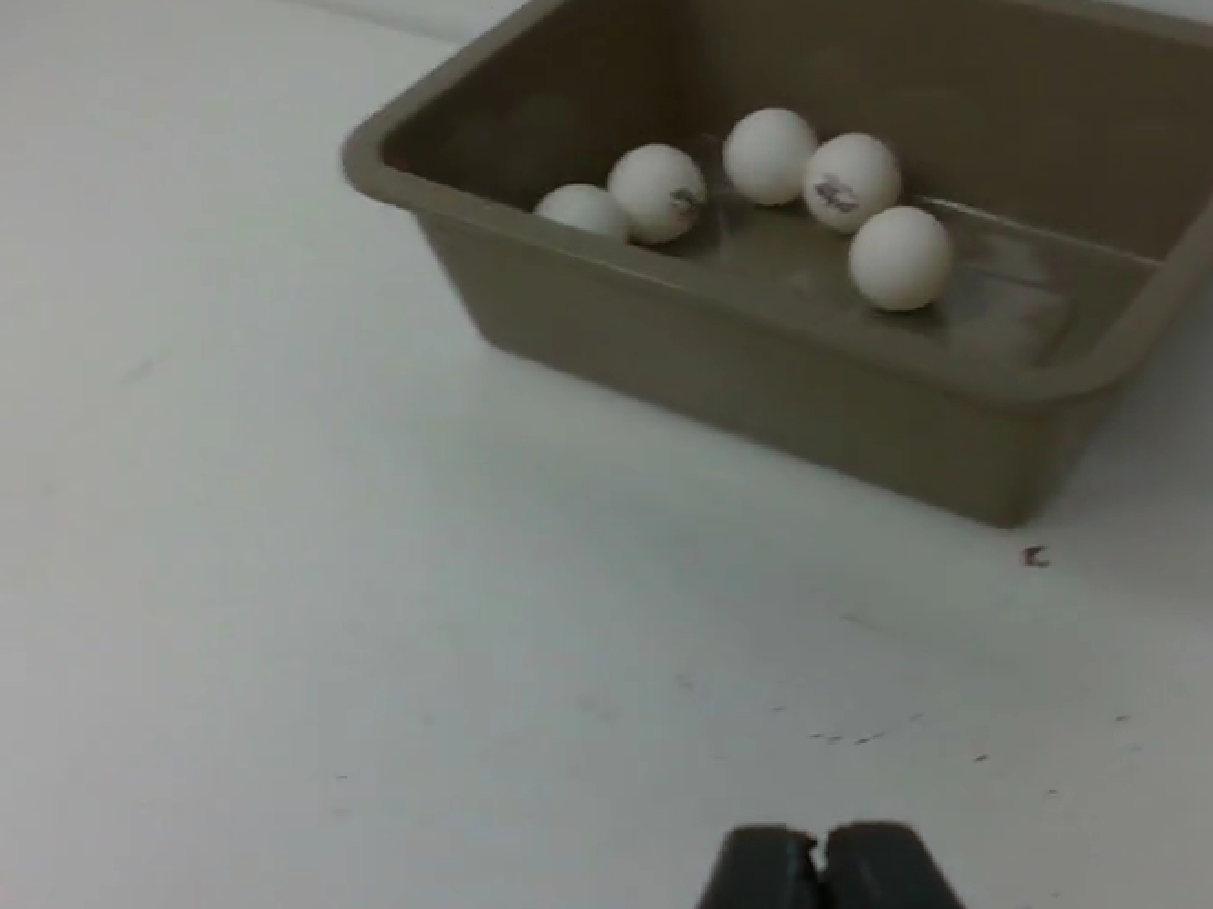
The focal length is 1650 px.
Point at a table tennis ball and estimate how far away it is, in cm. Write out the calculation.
Location: (658, 187)
Endpoints: (638, 148), (681, 235)
Span in the image = √((681 - 638)² + (235 - 148)²) = 97 px
Real span ≈ 4.0 cm
Depth = focal length × real span / span in the image = 1650 × 4.0 / 97 = 68.0 cm
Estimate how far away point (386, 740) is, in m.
0.520
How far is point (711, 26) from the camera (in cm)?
73.1
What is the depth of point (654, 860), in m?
0.484
